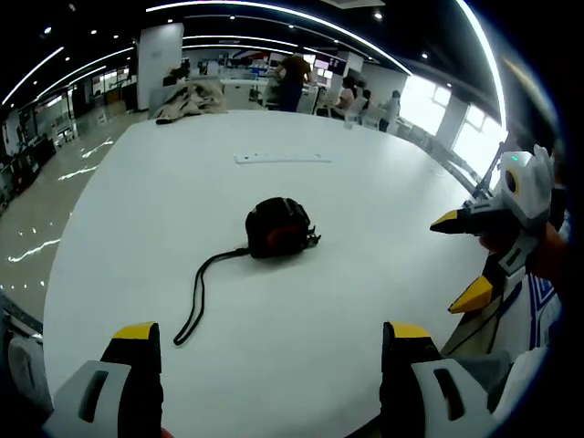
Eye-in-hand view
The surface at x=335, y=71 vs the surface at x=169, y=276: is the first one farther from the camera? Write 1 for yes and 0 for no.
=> 1
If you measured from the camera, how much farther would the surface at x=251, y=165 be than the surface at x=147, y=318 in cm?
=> 27.2 centimeters.
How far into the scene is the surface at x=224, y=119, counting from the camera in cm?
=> 71.0 centimeters.
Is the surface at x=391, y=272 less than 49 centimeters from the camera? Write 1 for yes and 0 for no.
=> 1
